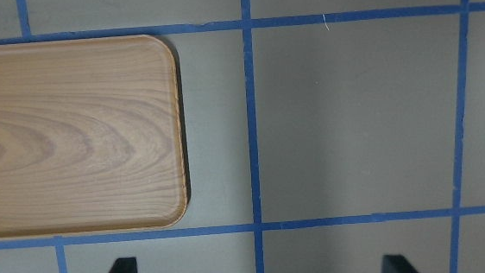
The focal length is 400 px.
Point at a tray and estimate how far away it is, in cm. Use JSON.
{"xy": [65, 144], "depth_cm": 45.8}
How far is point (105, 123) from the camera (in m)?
0.454
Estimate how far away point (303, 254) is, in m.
0.491
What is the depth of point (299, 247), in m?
0.489
